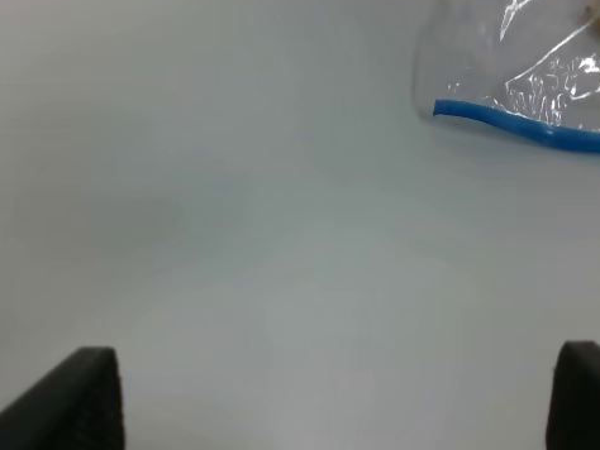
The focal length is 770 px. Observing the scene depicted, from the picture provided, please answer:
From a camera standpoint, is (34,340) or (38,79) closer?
(34,340)

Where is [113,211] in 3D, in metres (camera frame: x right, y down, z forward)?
(-0.112, -0.008, 0.465)

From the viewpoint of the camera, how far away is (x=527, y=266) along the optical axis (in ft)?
1.506

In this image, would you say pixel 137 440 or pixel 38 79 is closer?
pixel 137 440

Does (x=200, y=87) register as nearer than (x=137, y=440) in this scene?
No

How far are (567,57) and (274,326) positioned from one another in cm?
30.6

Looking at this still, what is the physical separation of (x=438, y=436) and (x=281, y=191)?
0.575 ft

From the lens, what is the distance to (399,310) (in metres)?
0.438

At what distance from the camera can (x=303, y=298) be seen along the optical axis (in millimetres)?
439

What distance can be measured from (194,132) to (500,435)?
264mm

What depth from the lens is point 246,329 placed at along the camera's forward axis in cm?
42.6

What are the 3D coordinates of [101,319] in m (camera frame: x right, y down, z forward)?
(-0.108, 0.051, 0.425)

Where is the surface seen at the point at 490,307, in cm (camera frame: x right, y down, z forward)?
(11.0, 4.8, 44.2)

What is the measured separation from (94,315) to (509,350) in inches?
9.06

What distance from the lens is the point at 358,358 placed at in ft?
1.378

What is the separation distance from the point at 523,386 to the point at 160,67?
0.316 meters

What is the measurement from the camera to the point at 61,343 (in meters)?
0.416

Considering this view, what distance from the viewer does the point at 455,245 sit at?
46.5cm

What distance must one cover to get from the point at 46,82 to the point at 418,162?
0.254 m

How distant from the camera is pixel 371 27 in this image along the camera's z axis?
1.867ft

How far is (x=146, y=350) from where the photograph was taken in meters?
0.416
